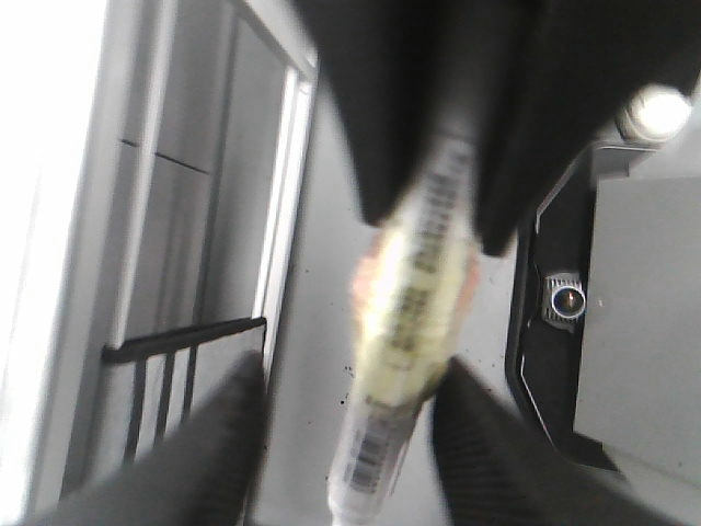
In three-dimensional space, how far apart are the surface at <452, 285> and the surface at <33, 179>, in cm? About 22.4 cm
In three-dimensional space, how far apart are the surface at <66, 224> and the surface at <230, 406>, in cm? About 20.2 cm
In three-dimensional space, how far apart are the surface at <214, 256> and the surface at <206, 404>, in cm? About 102.4 cm
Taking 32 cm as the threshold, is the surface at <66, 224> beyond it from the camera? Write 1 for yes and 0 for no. 0
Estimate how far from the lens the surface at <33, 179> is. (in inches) About 9.7 in
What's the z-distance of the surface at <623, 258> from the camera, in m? About 0.731 m
